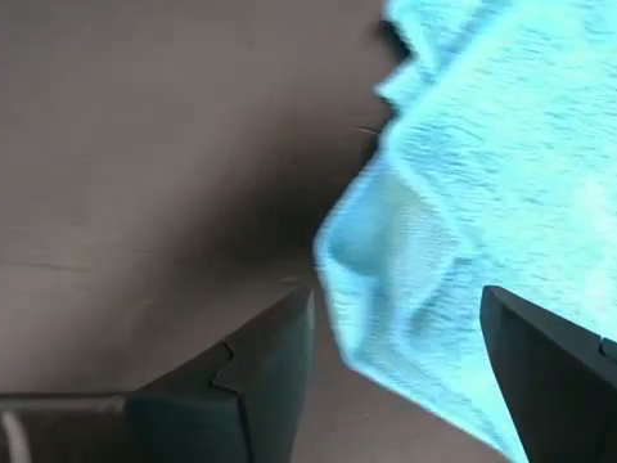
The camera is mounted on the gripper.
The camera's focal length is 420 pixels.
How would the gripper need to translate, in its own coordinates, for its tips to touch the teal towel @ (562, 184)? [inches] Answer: Right: 2.6 inches, up: 0.8 inches, forward: 2.4 inches.
